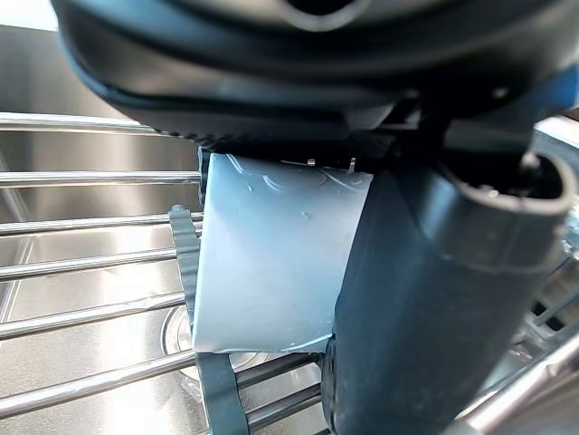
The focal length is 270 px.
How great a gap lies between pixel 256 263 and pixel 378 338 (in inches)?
1.50

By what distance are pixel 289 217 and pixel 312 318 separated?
33 millimetres

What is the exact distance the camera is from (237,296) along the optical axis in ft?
0.261

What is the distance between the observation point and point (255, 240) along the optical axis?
76 mm

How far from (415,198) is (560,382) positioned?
9.8 centimetres

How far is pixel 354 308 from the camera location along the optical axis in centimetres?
6.6

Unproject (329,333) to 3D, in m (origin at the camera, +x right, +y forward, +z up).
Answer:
(0.009, 0.085, -0.033)

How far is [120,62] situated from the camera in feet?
0.145

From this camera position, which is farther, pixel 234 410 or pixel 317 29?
pixel 234 410

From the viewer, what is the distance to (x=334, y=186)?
0.253 feet

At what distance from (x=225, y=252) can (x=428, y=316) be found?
0.053 m

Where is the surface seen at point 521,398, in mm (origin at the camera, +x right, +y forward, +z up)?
(67, 82, -52)

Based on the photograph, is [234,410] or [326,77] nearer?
[326,77]

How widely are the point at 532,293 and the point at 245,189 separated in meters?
0.065

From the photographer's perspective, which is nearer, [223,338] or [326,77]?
[326,77]

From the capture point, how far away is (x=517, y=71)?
42mm

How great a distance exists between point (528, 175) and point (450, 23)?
29mm

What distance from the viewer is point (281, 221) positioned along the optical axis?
7.6cm

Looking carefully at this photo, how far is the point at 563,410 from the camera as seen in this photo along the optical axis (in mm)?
96

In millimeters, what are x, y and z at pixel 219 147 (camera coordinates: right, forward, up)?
(-21, 68, 21)

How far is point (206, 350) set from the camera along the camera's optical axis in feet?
0.284
